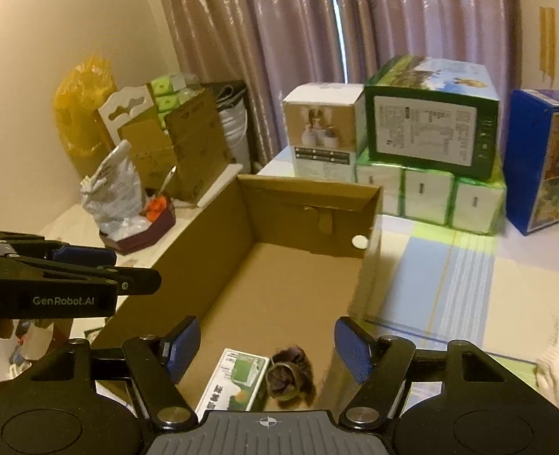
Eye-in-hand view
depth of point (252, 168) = 1874 mm
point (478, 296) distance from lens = 374 mm
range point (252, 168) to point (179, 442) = 1873 mm
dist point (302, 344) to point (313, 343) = 13 mm
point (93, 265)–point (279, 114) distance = 1621 mm
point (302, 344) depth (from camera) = 375 mm
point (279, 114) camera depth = 1692 mm
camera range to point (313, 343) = 372 mm
